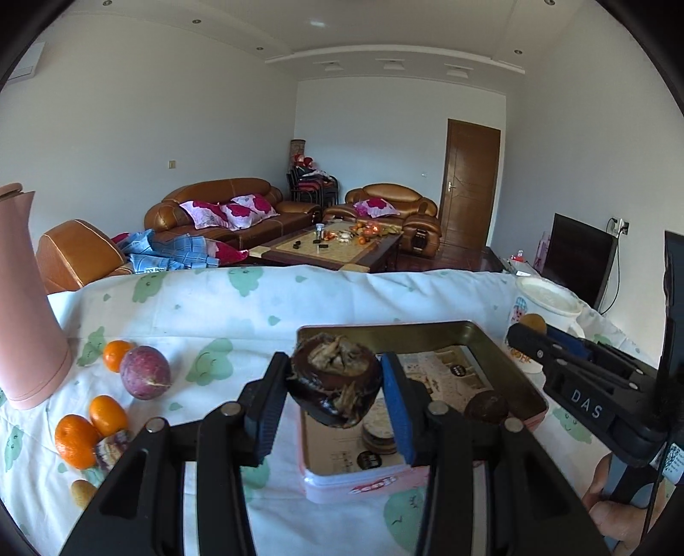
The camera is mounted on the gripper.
[request] depth of the point at <485, 334>
Tell me briefly.
[reply] 0.25 m, roughly.
[request] Distance from camera: which is greater, the point at <135, 208> or the point at <438, 189>? Tell me briefly.
[reply] the point at <438, 189>
[request] Depth estimate for the point at <283, 160>, please. Tell me briefly.
[reply] 3.98 m.
[request] Find the distance between the point at <394, 151> and the camera. Tell me briefly.
[reply] I'd estimate 3.69 m.
[request] So is the point at <128, 304> further from the camera than 0.46 m, would you say?
[reply] No.
[request] how far is the point at <283, 160> from the point at <370, 180> in real life
Tell me briefly.
[reply] Just about 1.51 m.
[request] Please give distance of the point at <135, 208> from the point at <128, 304>. Tell me briefly.
[reply] About 2.46 m, straight-line.
